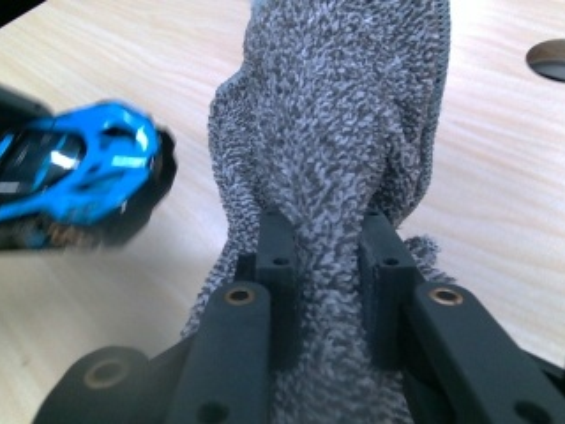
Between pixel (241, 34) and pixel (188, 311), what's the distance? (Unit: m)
0.258 m.
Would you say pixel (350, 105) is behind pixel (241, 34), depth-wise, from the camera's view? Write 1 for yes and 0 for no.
0
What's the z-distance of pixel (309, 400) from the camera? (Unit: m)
0.077 m.
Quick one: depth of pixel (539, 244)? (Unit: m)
0.195 m.
